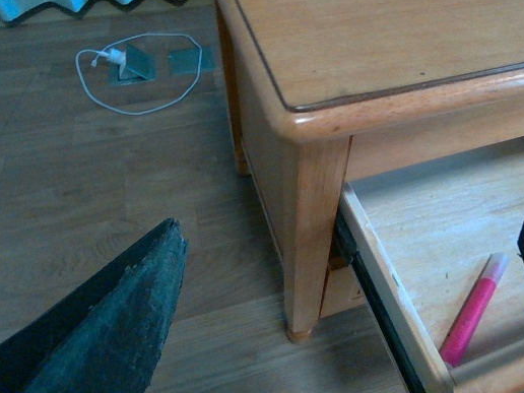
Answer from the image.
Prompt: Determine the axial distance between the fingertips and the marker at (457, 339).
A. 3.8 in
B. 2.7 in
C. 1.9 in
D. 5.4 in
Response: D. 5.4 in

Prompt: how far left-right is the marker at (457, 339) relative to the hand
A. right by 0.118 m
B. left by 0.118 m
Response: A. right by 0.118 m

